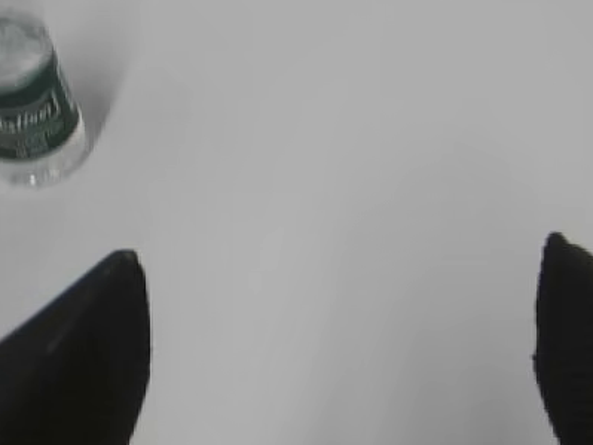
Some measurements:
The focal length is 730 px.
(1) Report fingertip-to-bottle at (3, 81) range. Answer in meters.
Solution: approximately 0.320 metres
